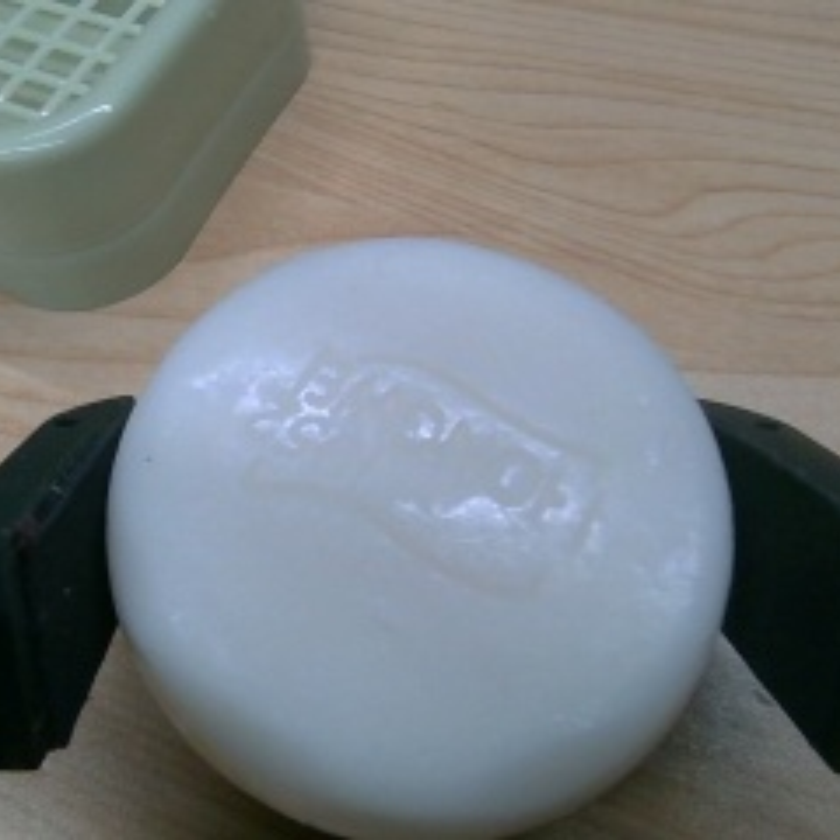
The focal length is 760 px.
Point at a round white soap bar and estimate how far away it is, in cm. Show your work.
Location: (418, 530)
Edge pixels: (110, 537), (729, 537)
Span in pixels = 729 − 110 = 619 px
Actual span ≈ 6.0 cm
Distance = focal length × actual span ÷ span in pixels = 760 × 6.0 ÷ 619 = 7.4 cm
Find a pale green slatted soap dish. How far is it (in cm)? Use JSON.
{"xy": [15, 134], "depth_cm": 10.6}
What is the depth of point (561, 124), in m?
0.15
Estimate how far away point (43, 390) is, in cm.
12.5
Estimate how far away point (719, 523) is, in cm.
7.3
